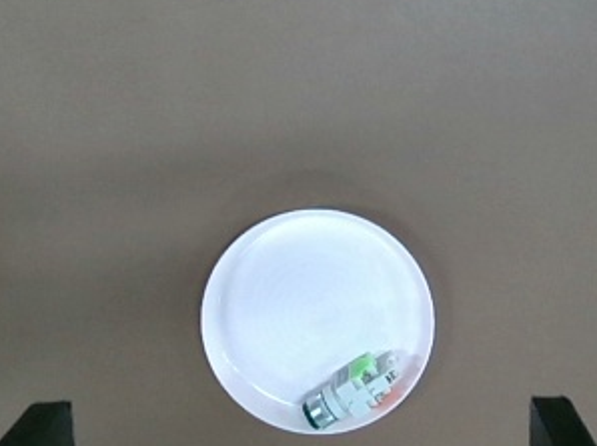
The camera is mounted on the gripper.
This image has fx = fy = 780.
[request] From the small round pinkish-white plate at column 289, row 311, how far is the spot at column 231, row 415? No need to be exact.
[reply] 103 millimetres
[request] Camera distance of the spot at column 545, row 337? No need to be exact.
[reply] 631 millimetres
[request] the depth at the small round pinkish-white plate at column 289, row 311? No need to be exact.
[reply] 641 millimetres
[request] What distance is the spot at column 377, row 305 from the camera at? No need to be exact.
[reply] 633 millimetres
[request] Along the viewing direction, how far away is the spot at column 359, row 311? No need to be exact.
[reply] 636 millimetres
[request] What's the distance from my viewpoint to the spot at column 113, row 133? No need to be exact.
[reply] 625 millimetres
